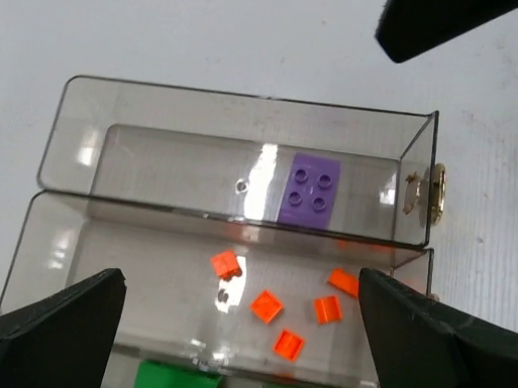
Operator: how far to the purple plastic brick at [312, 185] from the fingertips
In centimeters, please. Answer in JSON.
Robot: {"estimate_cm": 12.9}
